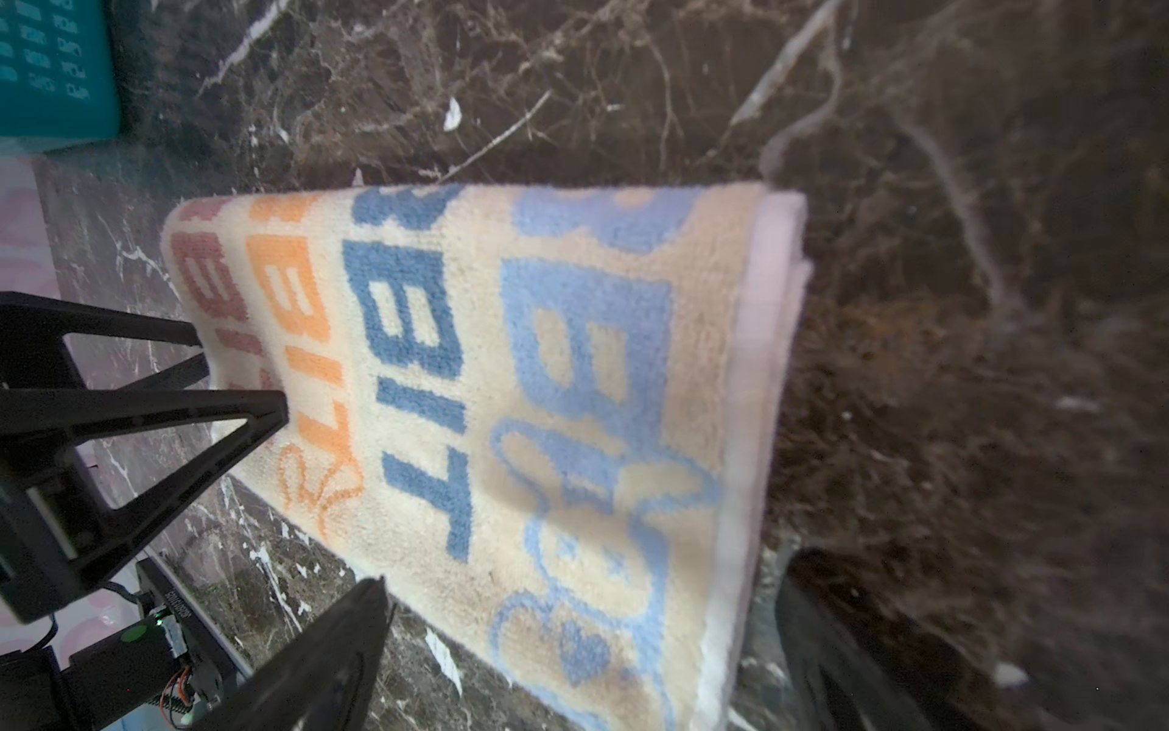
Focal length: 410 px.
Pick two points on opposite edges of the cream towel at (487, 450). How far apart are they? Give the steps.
True size ≈ 13.3 cm
Endpoints: (486, 186), (488, 660)
Size in the image = √((488 - 486)² + (660 - 186)²) = 474 px
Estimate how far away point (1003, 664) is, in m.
0.08
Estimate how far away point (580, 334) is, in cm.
9.2
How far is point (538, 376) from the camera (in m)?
0.10
